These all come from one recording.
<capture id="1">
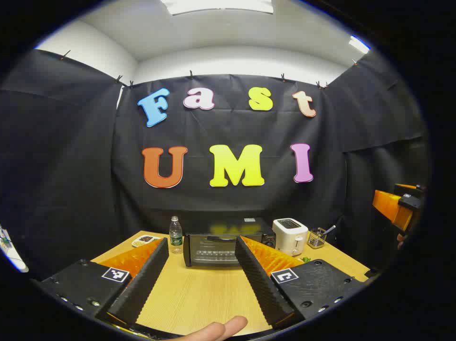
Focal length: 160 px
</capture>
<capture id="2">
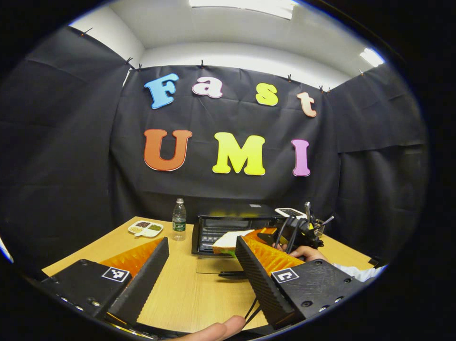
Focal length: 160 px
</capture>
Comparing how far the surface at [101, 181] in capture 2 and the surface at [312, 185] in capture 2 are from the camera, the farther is the surface at [312, 185] in capture 2.
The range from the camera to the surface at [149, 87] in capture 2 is 82.4 cm.
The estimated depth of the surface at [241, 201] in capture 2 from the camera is 89.1 cm.
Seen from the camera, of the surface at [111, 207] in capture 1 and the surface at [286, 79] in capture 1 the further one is the surface at [286, 79] in capture 1.
